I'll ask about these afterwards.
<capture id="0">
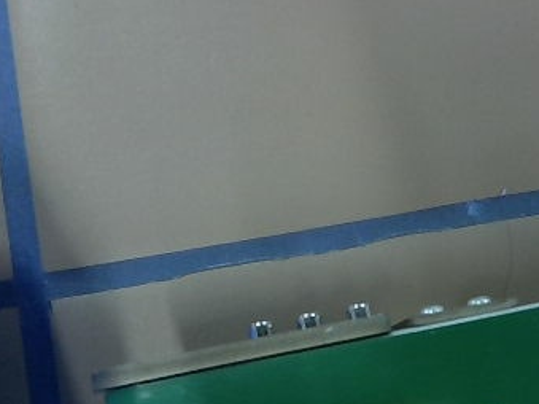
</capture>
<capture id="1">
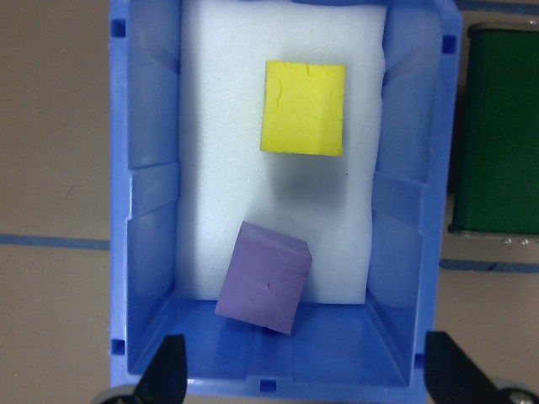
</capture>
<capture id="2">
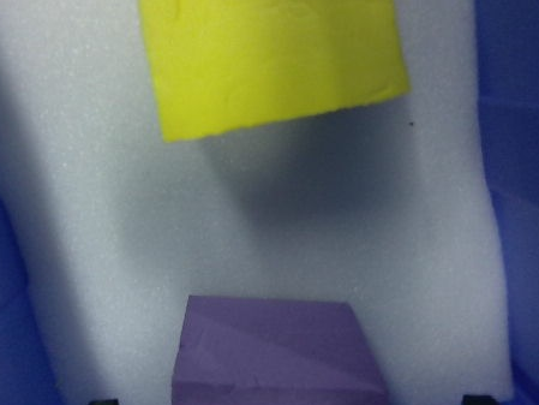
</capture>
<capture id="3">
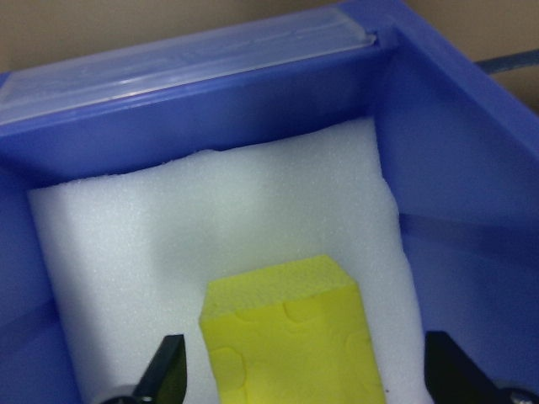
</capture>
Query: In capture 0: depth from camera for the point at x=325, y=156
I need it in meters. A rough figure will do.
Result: 0.28
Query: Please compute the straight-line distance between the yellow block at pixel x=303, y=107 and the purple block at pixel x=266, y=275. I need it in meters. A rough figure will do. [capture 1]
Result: 0.12
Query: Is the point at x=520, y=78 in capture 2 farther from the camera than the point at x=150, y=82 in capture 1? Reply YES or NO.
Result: NO
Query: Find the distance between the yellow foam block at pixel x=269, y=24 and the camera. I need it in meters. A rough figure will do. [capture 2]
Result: 0.12
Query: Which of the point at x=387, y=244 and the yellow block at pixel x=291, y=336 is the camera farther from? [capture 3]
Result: point at x=387, y=244
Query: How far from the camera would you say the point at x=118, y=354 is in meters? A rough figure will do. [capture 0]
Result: 0.27
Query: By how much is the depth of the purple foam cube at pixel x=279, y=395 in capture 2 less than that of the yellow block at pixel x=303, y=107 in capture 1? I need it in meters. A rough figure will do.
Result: 0.12
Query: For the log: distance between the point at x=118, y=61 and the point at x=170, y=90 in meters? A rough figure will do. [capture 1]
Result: 0.08
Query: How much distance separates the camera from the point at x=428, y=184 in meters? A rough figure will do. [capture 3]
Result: 0.16
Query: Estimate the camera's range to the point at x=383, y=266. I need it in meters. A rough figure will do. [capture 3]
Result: 0.20
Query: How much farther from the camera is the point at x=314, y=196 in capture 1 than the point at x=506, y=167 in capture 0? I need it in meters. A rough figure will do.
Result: 0.05
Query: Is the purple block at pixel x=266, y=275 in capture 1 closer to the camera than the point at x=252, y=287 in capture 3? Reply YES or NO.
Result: NO
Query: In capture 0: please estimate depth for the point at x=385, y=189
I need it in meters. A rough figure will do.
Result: 0.28
